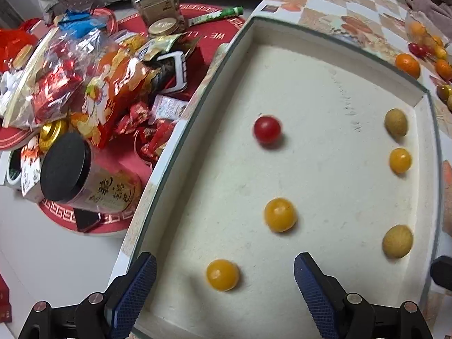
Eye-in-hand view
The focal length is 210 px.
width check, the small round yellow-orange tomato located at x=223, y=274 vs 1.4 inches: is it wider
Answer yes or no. No
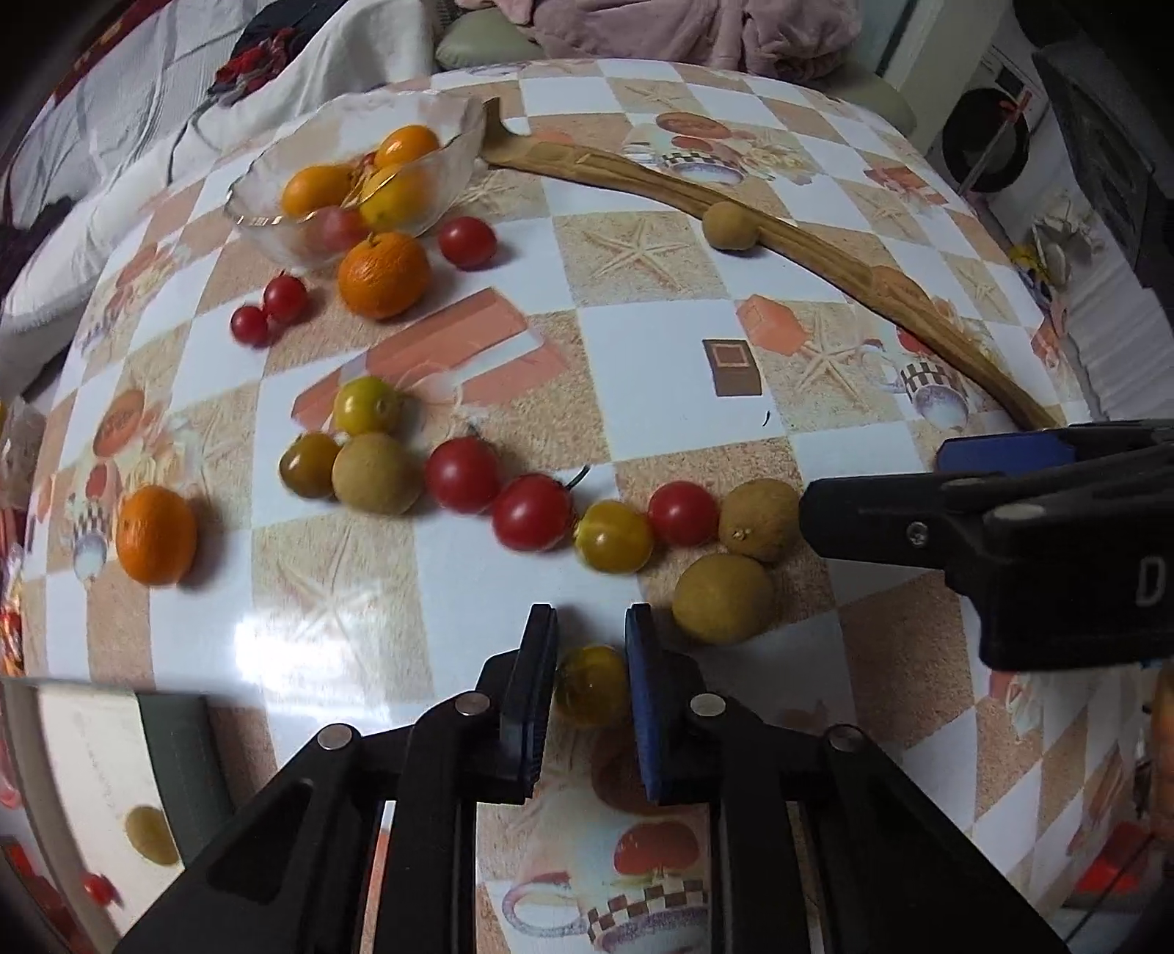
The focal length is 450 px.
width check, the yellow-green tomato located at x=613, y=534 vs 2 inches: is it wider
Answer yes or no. No
